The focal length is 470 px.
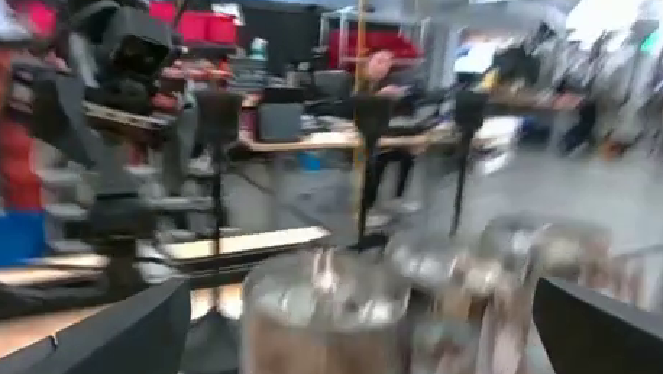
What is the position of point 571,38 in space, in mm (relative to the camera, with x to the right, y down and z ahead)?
(2585, -1599, 5247)

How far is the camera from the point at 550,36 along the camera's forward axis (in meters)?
5.251

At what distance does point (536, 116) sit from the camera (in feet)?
17.625

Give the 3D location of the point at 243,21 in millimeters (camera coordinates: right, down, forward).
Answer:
(-838, -1565, 4503)

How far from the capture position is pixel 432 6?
513.7 centimetres

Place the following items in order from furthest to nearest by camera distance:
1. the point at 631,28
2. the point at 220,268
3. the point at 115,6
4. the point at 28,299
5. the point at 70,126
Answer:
1. the point at 631,28
2. the point at 220,268
3. the point at 28,299
4. the point at 115,6
5. the point at 70,126

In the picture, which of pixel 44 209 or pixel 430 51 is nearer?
pixel 44 209

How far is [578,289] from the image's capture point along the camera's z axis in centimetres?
9.6

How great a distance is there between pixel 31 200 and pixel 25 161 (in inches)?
7.68

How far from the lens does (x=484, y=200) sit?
13.419ft

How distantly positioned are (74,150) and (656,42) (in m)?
5.921

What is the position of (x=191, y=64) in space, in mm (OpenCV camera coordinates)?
(-642, -557, 2152)

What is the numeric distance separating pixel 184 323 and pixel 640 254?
367.4cm

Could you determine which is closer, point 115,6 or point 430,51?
point 115,6

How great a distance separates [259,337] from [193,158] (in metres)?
0.269

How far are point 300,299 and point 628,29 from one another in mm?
5976

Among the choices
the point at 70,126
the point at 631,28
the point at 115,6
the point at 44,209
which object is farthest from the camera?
the point at 631,28

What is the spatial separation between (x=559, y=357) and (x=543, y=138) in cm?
585.7

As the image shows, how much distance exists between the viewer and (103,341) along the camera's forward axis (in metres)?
0.070

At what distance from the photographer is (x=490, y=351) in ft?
0.787

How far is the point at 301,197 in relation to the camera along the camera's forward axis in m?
3.973

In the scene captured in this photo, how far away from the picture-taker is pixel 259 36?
15.044 ft

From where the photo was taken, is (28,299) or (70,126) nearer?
(70,126)
